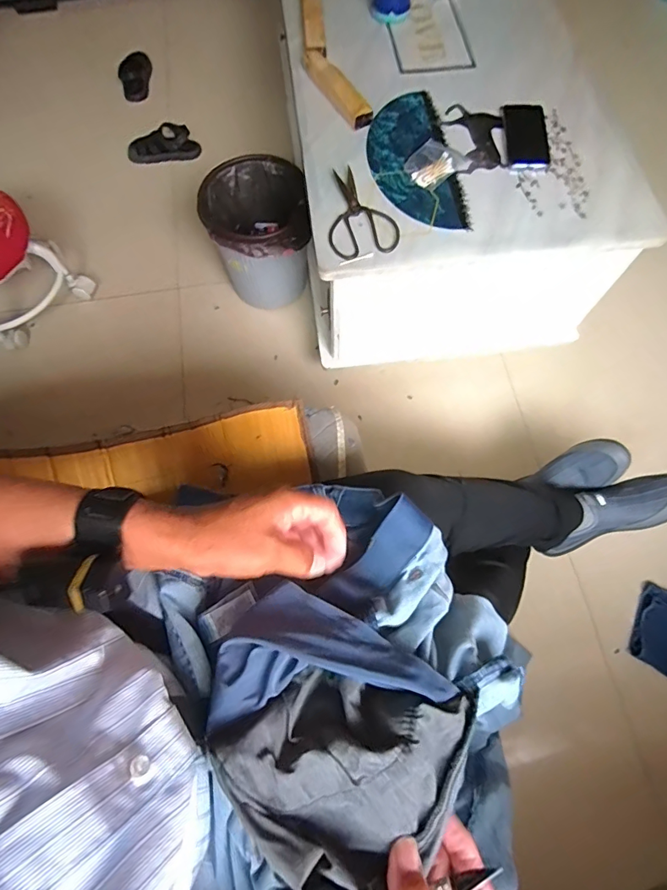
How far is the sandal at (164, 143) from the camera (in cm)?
129.9
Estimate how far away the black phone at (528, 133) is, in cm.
81.0
